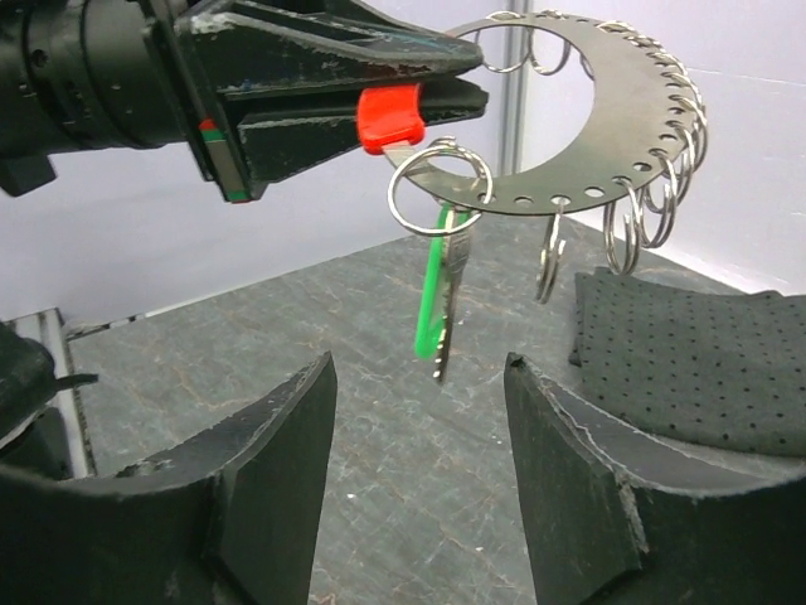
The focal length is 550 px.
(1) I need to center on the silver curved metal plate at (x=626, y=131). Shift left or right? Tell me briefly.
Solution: Hmm, right.
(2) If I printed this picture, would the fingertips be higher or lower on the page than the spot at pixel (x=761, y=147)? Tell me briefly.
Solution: In the picture, the fingertips appear lower than the spot at pixel (x=761, y=147).
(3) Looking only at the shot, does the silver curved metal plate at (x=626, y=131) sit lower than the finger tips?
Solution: No.
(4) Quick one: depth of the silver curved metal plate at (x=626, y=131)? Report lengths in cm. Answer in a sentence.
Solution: The camera is 13.4 cm from the silver curved metal plate at (x=626, y=131).
